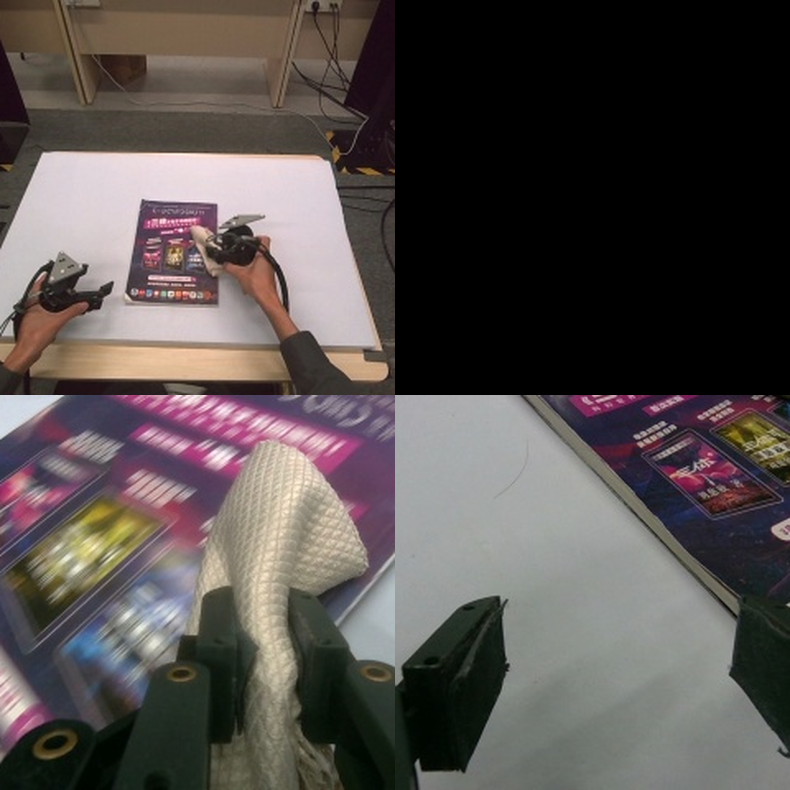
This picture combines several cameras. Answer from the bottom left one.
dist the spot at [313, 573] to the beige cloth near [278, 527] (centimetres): 1.8
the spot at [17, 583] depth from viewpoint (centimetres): 14.5
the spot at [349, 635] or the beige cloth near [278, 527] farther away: spot at [349, 635]
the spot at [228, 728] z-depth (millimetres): 72
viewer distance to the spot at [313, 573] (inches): 3.7
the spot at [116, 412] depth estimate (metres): 0.186
